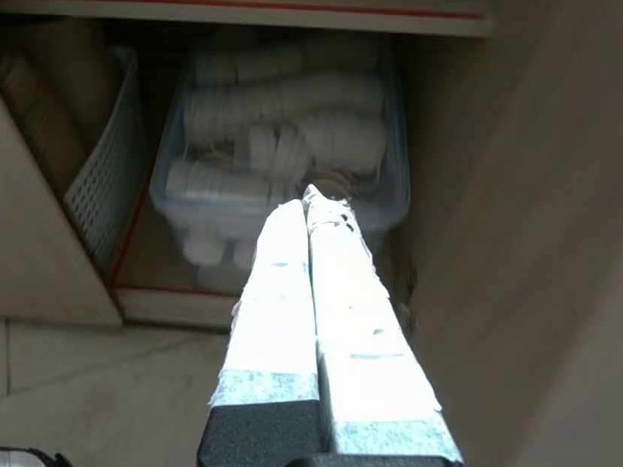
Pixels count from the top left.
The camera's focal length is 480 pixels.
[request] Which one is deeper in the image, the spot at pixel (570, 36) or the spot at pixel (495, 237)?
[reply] spot at pixel (495, 237)
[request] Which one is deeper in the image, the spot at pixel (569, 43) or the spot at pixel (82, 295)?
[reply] spot at pixel (82, 295)
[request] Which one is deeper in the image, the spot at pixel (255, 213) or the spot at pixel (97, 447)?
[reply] spot at pixel (97, 447)
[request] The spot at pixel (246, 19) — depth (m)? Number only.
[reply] 0.428
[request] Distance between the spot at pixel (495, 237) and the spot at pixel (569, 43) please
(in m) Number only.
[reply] 0.155
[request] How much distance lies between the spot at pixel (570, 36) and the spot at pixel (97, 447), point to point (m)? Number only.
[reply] 0.724
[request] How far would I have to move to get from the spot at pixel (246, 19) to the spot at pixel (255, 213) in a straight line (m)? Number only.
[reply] 0.205
